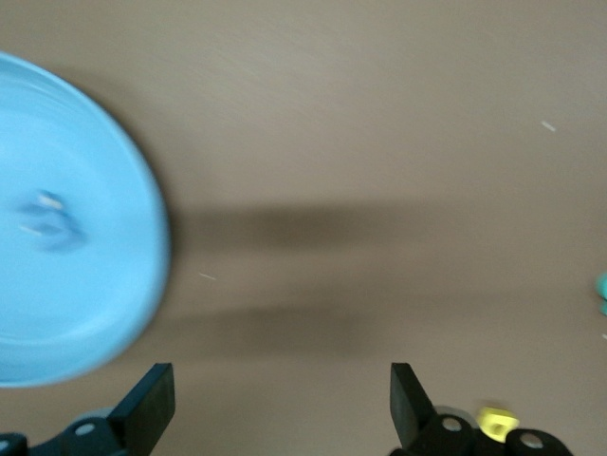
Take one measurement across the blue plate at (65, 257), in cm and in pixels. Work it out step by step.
Real size ≈ 16.7 cm
Opposite edges: (84, 95), (84, 371)
Size in pixels = 371 − 95 = 276 px
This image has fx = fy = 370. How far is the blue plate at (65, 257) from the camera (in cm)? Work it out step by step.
Depth = focal length × real size ÷ size in pixels = 370 × 16.7 ÷ 276 = 22.4 cm
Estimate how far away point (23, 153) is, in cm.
22.0
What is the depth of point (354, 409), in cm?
27.8
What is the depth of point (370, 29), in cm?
22.1
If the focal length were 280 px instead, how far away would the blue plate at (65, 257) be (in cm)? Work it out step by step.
Depth = focal length × real size ÷ size in pixels = 280 × 16.7 ÷ 276 = 16.9 cm
